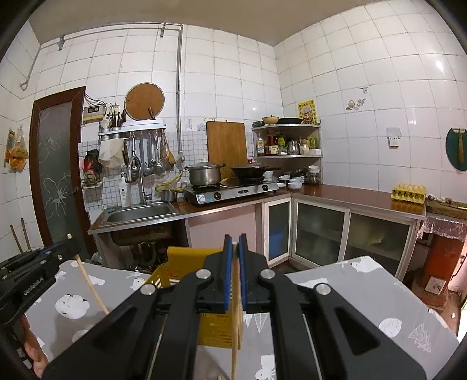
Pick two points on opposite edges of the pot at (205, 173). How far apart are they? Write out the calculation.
Physical span ≈ 17.8 cm
Opposite edges: (205, 161), (205, 185)
Apparent span = 185 - 161 = 24 px
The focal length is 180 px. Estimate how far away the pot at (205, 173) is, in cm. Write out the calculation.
Distance = focal length × physical span / apparent span = 180 × 17.8 / 24 = 133.5 cm
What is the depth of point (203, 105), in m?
1.61
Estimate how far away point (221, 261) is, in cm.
9.2
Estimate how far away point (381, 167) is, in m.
1.20
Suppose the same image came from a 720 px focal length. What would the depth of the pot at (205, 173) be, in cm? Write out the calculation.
Distance = focal length × physical span / apparent span = 720 × 17.8 / 24 = 534.0 cm
